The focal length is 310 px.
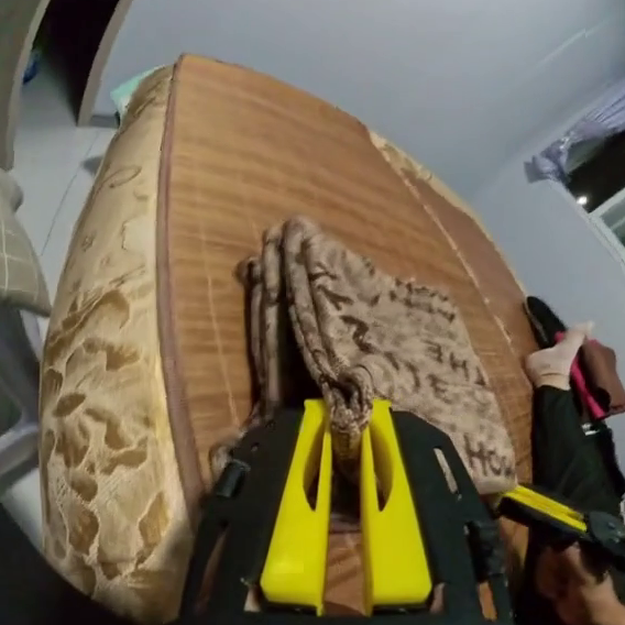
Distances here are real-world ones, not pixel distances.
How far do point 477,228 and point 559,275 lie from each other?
1281 mm

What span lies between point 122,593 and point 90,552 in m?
0.042

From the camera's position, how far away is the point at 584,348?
86.7 centimetres

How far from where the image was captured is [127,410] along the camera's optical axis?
0.231 m

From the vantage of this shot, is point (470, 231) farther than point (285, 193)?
Yes

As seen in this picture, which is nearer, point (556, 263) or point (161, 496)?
point (161, 496)

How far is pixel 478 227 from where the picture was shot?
5.944 feet

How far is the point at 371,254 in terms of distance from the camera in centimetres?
64.8

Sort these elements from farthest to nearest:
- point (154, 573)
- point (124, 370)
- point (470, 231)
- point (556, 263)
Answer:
point (556, 263), point (470, 231), point (124, 370), point (154, 573)

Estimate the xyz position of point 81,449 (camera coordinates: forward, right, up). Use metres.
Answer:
(0.204, -0.199, -0.098)

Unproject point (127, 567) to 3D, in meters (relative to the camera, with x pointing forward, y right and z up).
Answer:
(0.152, -0.147, -0.172)

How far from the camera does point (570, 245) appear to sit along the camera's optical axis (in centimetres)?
222.0

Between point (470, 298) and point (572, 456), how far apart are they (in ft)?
1.730

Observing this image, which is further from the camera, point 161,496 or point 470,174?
point 470,174

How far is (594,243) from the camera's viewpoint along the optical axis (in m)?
2.051

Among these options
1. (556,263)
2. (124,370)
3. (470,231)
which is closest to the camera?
(124,370)

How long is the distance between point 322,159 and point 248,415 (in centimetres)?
81.4

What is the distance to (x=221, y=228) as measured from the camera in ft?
1.428

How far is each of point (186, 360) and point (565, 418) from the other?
87.6 centimetres

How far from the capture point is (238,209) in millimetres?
486

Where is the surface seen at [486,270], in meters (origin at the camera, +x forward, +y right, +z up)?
(1.235, 0.741, 0.221)

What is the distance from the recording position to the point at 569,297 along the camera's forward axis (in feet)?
7.062

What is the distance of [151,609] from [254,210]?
526mm
